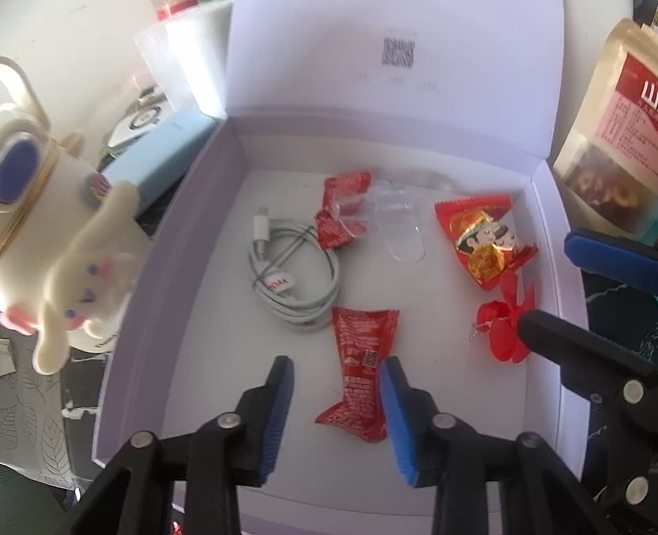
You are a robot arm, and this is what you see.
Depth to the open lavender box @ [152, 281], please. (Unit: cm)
13.6 centimetres
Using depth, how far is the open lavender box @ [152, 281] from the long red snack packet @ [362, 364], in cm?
11.7 centimetres
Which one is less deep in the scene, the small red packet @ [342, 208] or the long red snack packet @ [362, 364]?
the long red snack packet
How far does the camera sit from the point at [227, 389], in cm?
15.2 centimetres
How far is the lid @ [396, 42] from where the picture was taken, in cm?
13.9 centimetres
